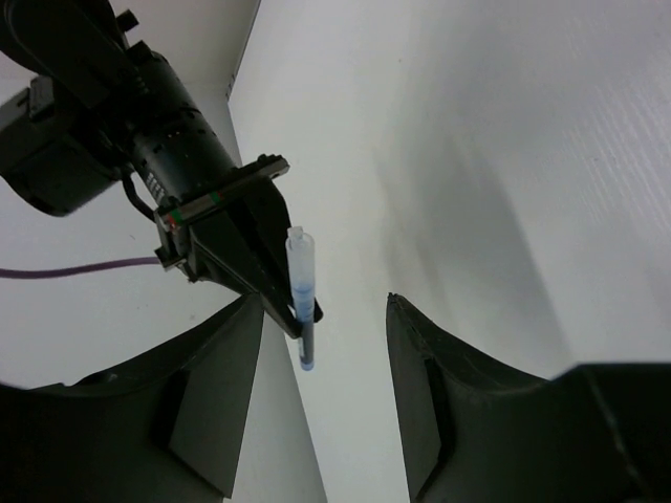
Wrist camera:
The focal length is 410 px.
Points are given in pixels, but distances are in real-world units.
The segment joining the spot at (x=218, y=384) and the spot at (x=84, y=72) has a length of 19.6 centimeters.
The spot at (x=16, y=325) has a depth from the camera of 62.0 centimeters.
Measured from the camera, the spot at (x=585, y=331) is 26.2 centimeters away.
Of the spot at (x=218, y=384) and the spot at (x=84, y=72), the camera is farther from the spot at (x=84, y=72).
